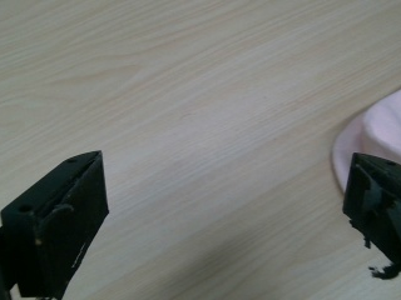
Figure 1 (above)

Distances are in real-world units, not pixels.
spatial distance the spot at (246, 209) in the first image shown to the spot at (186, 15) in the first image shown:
176 mm
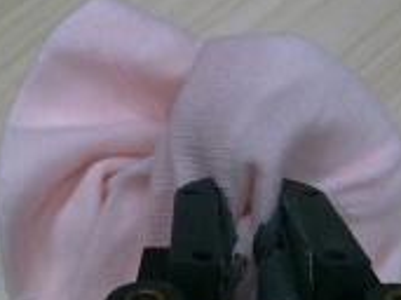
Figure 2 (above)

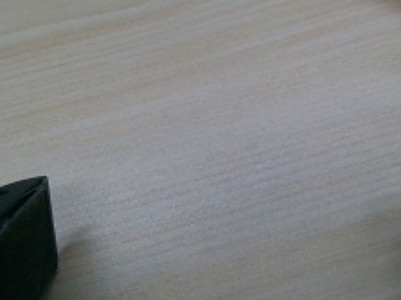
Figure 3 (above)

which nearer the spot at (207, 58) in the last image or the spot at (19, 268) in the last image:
the spot at (19, 268) in the last image
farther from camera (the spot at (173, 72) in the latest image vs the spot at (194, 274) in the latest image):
the spot at (173, 72) in the latest image
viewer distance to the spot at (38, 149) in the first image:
182 mm
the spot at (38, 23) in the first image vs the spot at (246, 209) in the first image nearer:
the spot at (246, 209) in the first image
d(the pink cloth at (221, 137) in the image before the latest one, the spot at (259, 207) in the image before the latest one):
18 mm
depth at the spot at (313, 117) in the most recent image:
117 mm
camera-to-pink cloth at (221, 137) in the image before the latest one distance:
113 mm
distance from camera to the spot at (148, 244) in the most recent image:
99 mm
